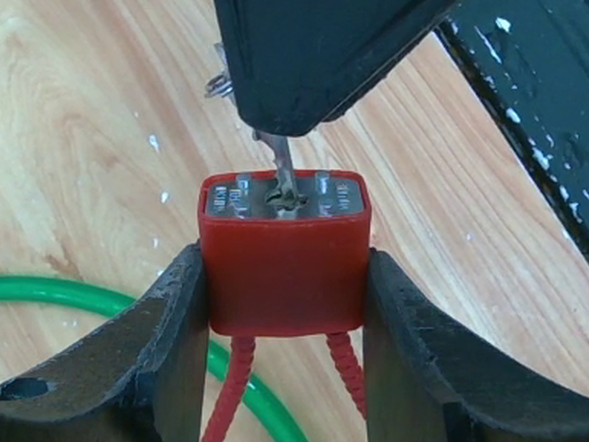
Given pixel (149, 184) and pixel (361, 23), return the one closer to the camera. pixel (361, 23)
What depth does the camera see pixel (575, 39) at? roughly 297 millimeters
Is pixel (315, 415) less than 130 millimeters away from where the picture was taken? nope
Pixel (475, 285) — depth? roughly 297 millimeters
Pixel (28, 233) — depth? roughly 310 millimeters
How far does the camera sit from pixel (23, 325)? roughly 309 millimeters
